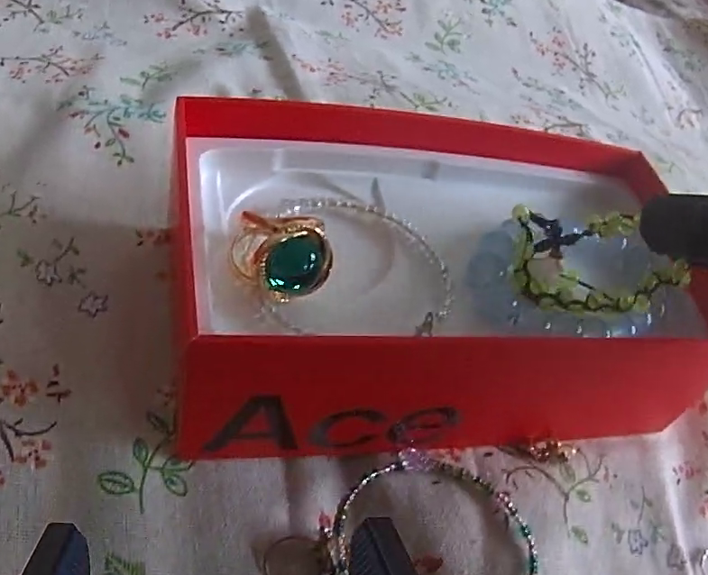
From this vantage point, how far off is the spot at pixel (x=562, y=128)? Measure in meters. roughly 0.359 m
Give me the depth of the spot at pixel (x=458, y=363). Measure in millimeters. roughly 161 mm
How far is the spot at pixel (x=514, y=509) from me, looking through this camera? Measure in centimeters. roughly 18.9 cm
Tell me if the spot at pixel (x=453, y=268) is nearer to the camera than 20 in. yes
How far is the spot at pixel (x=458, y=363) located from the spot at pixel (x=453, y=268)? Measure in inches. roughly 1.8 in
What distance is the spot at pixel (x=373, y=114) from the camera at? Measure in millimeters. roughly 212 mm
